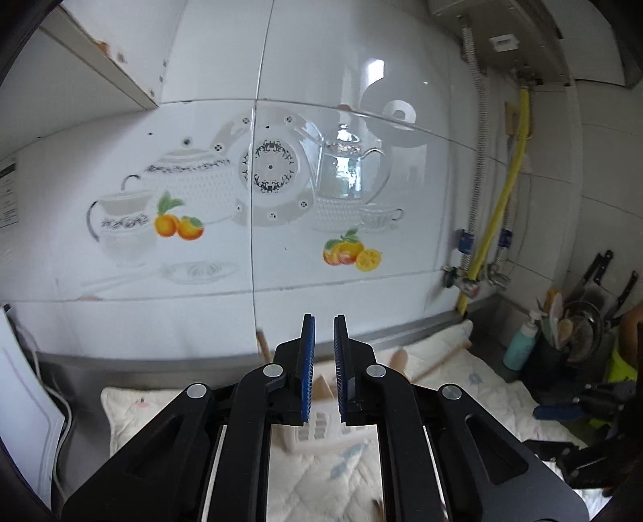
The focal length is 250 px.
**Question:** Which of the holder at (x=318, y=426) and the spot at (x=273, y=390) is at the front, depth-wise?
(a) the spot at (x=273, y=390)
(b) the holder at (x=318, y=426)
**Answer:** (a)

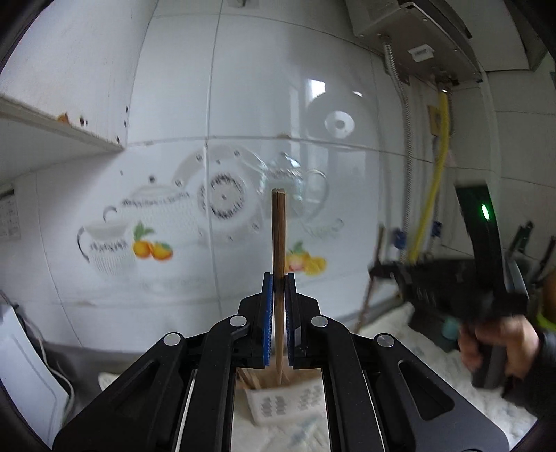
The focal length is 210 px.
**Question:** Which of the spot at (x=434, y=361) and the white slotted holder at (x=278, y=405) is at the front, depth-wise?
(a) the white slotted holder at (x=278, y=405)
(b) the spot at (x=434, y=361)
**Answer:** (a)

